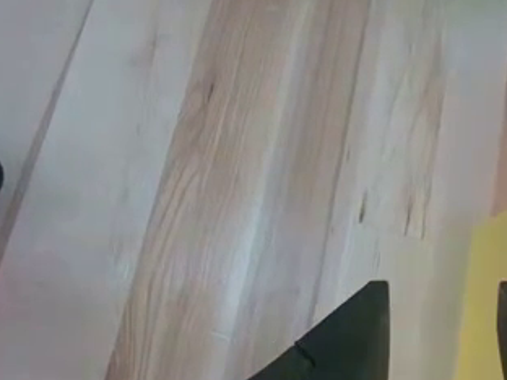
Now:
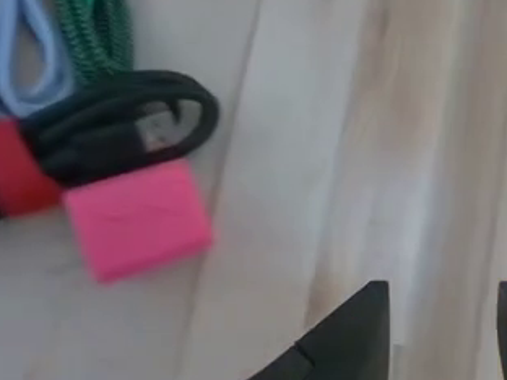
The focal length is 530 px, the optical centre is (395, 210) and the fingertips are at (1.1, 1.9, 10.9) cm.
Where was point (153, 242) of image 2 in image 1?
out of view
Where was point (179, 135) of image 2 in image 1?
out of view
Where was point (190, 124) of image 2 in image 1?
out of view
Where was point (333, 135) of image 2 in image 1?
[146, 202]
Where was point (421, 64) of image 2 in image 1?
[248, 132]
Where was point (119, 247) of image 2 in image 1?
out of view
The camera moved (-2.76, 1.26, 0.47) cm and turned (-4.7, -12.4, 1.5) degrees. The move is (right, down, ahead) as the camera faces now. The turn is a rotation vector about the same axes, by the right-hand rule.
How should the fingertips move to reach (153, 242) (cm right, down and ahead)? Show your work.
Same point in image 1: out of view, so can't triangulate
Depth by eye ≈ 17.4 cm
Right of the camera = (x - centre x) × depth / focal length = (153 - 395) × 17.4 / 530 = -7.9 cm
Down from the camera = (y - centre y) × depth / focal length = (242 - 210) × 17.4 / 530 = 1.1 cm
Offset = (right, down, depth) - fingertips = (-7.9, 1.1, 17.4) - (1.1, 1.9, 10.9) = (-9.0, -0.8, 6.5) cm
Between the fingers? no
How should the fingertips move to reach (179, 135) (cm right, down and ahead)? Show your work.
Same point in image 1: out of view, so can't triangulate
Depth by eye ≈ 19.5 cm
Right of the camera = (x - centre x) × depth / focal length = (179 - 395) × 19.5 / 530 = -7.9 cm
Down from the camera = (y - centre y) × depth / focal length = (135 - 210) × 19.5 / 530 = -2.8 cm
Offset = (right, down, depth) - fingertips = (-7.9, -2.8, 19.5) - (1.1, 1.9, 10.9) = (-9.0, -4.7, 8.6) cm
Between the fingers? no
